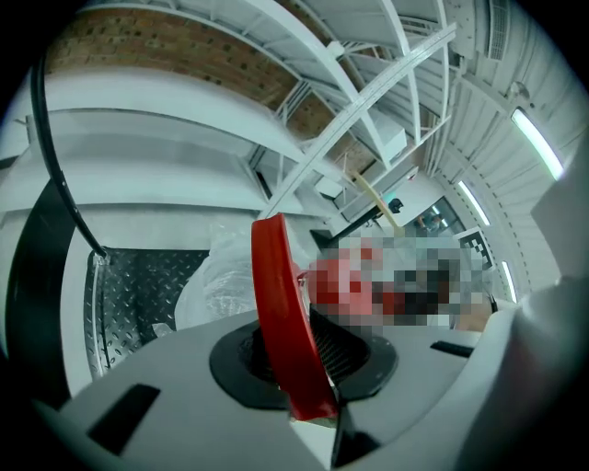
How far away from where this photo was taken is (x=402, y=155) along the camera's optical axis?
116.9 cm

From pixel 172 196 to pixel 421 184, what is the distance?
6139mm

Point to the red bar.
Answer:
(282, 303)

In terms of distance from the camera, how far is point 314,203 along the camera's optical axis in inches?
60.57

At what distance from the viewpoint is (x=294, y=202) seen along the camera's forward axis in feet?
4.068

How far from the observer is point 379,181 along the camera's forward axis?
209.7 centimetres

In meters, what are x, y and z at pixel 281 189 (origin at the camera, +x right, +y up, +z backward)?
(-0.119, 0.313, -0.899)

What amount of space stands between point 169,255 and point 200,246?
266 mm

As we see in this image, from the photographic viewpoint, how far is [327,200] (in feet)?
8.294

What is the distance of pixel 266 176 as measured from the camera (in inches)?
48.68

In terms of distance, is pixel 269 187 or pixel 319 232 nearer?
pixel 269 187

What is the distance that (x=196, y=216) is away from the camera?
2.491 feet

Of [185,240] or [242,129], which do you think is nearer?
[242,129]

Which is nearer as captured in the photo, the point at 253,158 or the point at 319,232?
the point at 253,158

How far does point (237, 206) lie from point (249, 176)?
1.182 feet

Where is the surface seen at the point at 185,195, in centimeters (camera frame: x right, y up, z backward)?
(-59.0, 21.0, -59.2)

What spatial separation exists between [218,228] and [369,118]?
116.7cm

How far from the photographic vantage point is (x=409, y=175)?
1.856m
